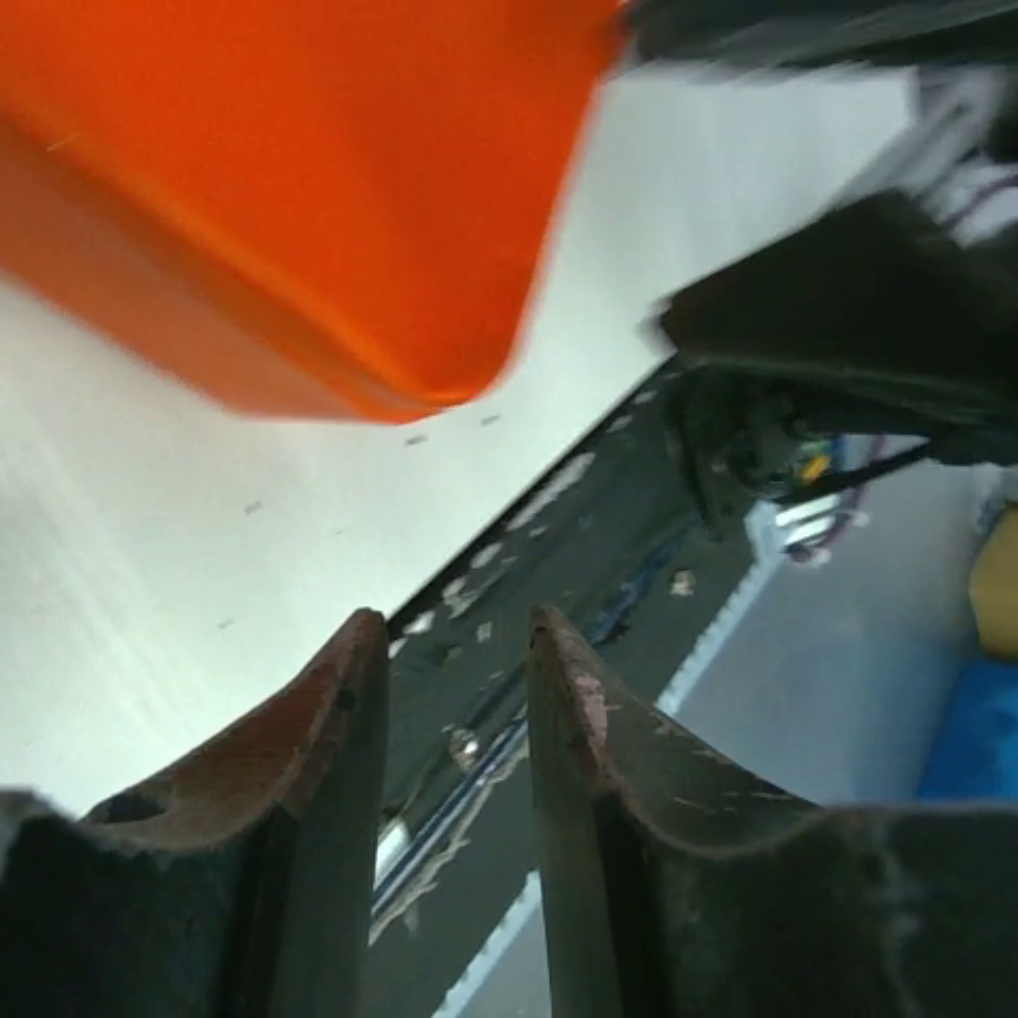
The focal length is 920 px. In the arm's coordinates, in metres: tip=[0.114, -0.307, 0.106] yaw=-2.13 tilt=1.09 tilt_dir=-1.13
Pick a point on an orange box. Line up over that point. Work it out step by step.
Orange box: at (264, 174)
Going straight down, the gripper lands at: (169, 581)
Gap right in the image: about -0.018 m (measured in the arm's xy plane; from this camera angle, the point appears right of the landing spot)
Gap up in the image: about 0.075 m
Image right, in the arm's axes = (cos(yaw), sin(yaw)) = (cos(-2.13), sin(-2.13)) = (-0.531, -0.848)
Image up, in the arm's axes = (-sin(yaw), cos(yaw)) = (0.848, -0.531)
Move = gap right * image right + gap up * image up = -0.018 * (-0.531, -0.848) + 0.075 * (0.848, -0.531) = (0.073, -0.025) m
Goal = tip + move = (0.114, -0.307) + (0.073, -0.025) = (0.187, -0.332) m
Distance to move = sqrt(0.073^2 + (-0.025)^2) = 0.077 m
Lined up to begin with (within 0.02 m)? 0.077 >= 0.02, so no
